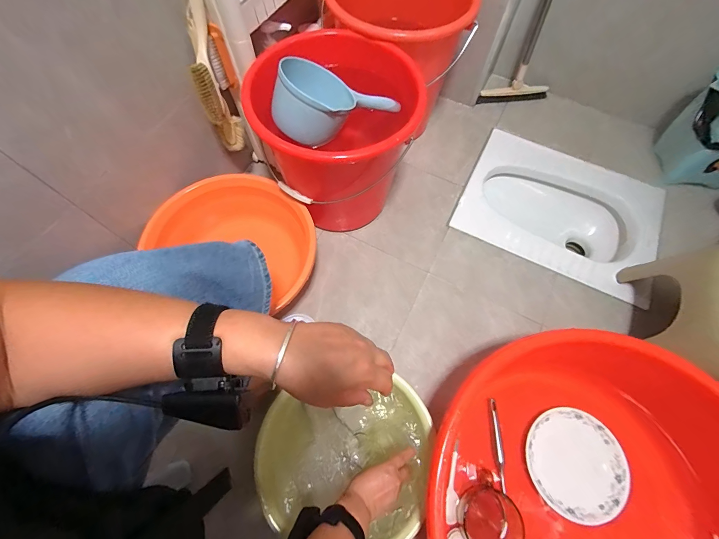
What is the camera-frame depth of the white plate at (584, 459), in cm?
64.7
